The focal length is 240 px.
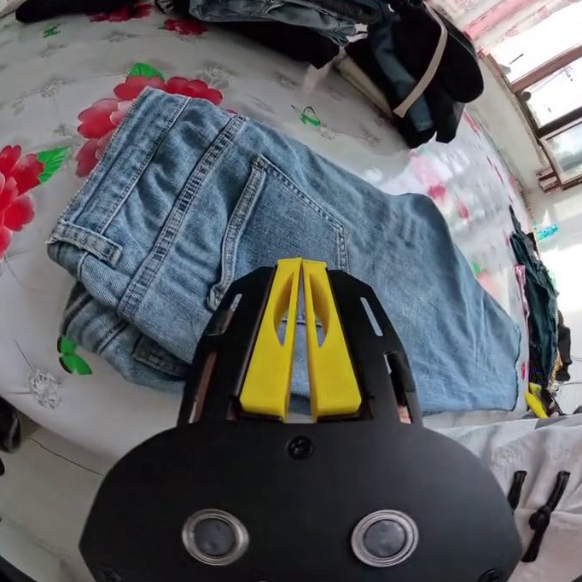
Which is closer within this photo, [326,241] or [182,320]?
[182,320]

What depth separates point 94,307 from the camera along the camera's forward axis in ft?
0.507

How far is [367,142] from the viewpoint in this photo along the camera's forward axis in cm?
45.5

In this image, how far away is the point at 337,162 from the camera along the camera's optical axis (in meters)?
0.394

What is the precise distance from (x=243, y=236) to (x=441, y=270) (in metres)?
0.386

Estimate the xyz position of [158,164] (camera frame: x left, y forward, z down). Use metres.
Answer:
(0.135, 0.198, -0.121)

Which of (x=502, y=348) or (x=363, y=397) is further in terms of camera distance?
(x=502, y=348)

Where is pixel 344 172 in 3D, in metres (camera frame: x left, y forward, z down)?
(-0.082, 0.339, -0.183)

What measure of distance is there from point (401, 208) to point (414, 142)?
1.119 feet

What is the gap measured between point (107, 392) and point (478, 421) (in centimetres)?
80.2

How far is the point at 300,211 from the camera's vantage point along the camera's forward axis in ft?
0.911

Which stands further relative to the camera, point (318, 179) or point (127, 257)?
point (318, 179)

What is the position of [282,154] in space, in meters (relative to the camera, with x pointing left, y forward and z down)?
(0.012, 0.261, -0.164)

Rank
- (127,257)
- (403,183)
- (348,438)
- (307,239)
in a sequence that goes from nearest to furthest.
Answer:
(348,438)
(127,257)
(307,239)
(403,183)

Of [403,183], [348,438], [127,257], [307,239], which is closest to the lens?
[348,438]

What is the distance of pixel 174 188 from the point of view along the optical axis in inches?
8.07

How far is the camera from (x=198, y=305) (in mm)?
207

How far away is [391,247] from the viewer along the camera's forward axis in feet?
1.190

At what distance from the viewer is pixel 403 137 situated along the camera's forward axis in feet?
1.793

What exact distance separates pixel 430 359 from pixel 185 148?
485 mm

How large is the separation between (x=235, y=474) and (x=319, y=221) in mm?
284

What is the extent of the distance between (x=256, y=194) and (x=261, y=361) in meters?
0.215

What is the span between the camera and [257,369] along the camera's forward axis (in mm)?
74
